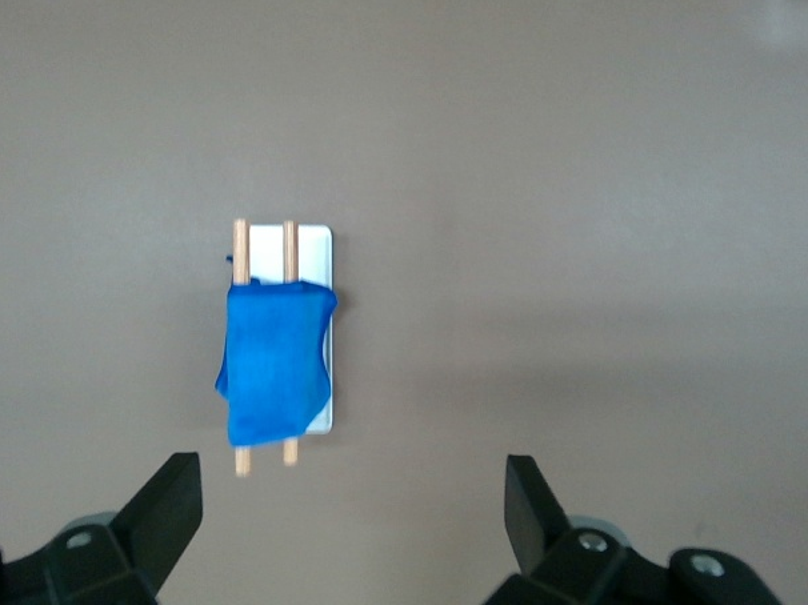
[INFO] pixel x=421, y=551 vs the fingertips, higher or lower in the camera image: lower
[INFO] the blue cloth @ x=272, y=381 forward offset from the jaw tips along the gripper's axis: 32.9 centimetres
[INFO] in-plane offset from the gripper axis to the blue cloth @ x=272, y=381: left by 9.9 centimetres, then down by 5.4 centimetres
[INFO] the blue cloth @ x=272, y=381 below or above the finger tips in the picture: above
